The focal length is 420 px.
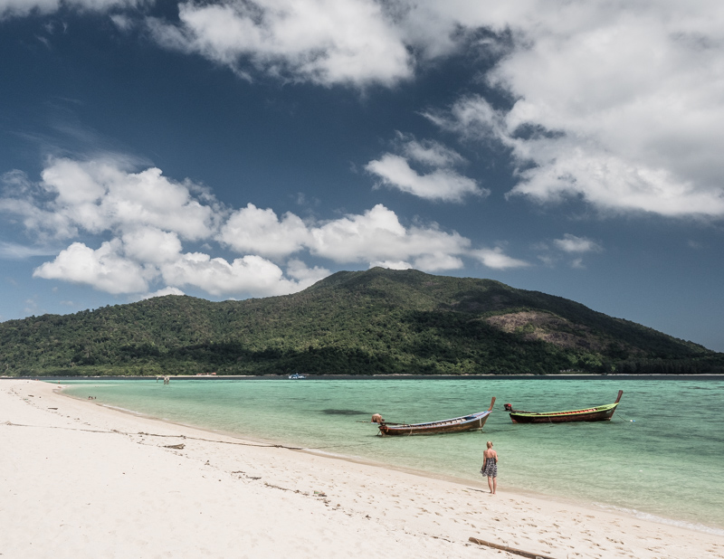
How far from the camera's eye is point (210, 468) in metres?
14.0

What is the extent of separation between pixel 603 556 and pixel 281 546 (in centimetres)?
682

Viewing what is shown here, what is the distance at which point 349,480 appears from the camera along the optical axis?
15.2 metres

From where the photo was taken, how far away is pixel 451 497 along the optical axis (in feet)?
44.4

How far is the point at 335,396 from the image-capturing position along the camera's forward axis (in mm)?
62688

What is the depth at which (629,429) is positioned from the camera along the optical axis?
3075 centimetres

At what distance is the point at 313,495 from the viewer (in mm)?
11945

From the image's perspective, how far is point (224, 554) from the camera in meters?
7.15

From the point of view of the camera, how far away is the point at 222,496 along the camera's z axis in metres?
10.3

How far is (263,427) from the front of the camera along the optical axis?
31.7 meters

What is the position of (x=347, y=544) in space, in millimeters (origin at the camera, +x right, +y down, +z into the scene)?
(-279, 4941, 7871)

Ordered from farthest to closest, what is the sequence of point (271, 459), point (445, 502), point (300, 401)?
1. point (300, 401)
2. point (271, 459)
3. point (445, 502)

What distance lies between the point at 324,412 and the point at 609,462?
1081 inches

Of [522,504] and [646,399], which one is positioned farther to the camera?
[646,399]

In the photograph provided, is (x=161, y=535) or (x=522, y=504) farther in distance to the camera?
(x=522, y=504)

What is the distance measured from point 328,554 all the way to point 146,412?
4009cm

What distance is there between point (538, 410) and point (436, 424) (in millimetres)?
22706

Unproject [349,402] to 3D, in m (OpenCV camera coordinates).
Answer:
(-1.55, 15.57, 53.53)

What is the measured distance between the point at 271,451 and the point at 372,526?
1354 cm

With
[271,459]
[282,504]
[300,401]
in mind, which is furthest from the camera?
[300,401]

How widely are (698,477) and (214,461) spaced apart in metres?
19.8

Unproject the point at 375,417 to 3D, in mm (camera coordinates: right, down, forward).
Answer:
(855, 8989, 27469)

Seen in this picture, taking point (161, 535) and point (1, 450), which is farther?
point (1, 450)
